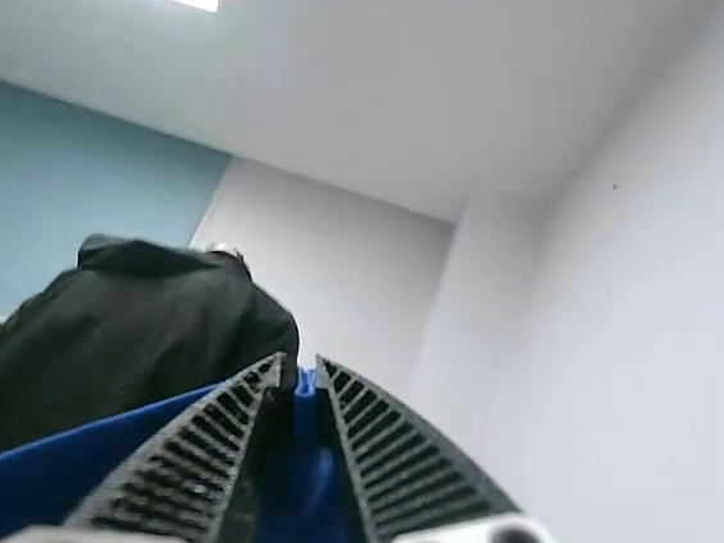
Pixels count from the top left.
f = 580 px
State how much farther from the camera the pale blue wall at (x=17, y=182) is than the plain white ceiling at (x=450, y=69).
about 0.49 m
I need to know which is nearer the camera, the spot at (x=328, y=346) or the spot at (x=408, y=15).
the spot at (x=408, y=15)
Please tell me the depth of the spot at (x=106, y=45) as seen from the camera.
about 2.03 m
Length of the straight line joining the plain white ceiling at (x=450, y=69) and the pale blue wall at (x=17, y=182)?
about 1.67 m
Work out how far the spot at (x=607, y=351) is from the camera's viewpoint.
about 1.23 m
What depth would a depth sensor at the camera report for the spot at (x=719, y=49)?
about 1.25 m
i need the depth for the spot at (x=365, y=208)
about 2.24 m
